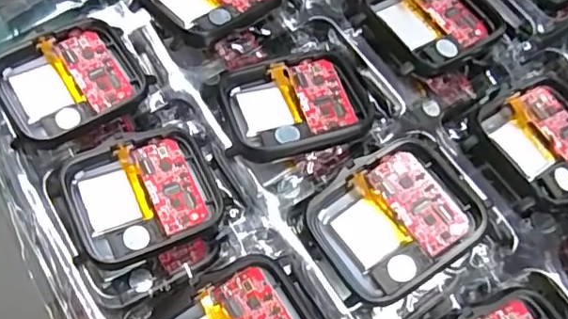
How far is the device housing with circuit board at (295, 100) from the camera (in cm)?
17.7
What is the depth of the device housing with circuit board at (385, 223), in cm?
16.0
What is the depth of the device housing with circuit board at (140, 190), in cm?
16.8
